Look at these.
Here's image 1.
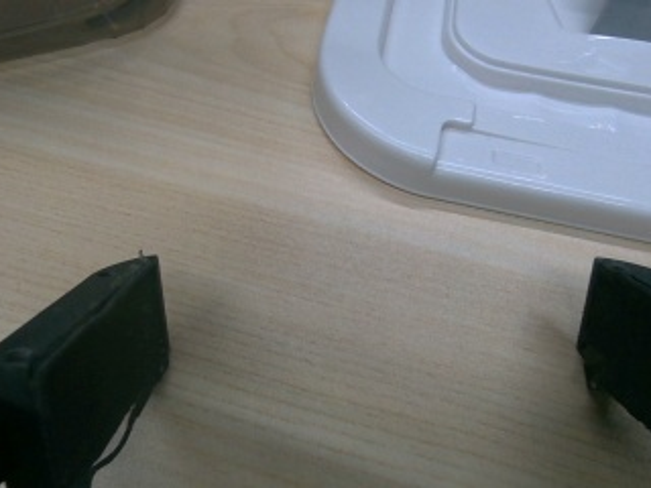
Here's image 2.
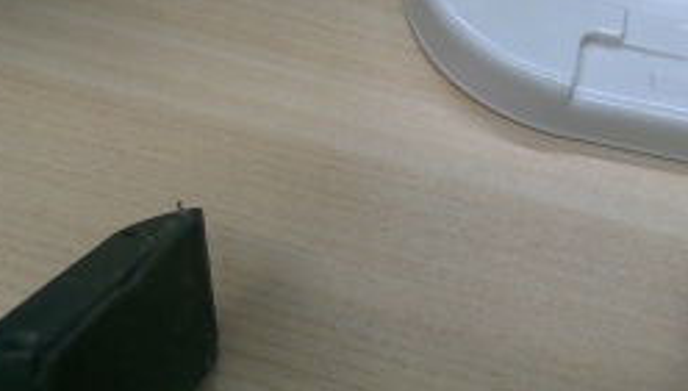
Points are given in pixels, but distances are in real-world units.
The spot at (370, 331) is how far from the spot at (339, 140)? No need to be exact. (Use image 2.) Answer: I'd say 4 centimeters.
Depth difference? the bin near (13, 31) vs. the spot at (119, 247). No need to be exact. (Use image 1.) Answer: I'd say 3 centimeters.
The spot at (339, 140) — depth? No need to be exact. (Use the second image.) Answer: I'd say 12 centimeters.
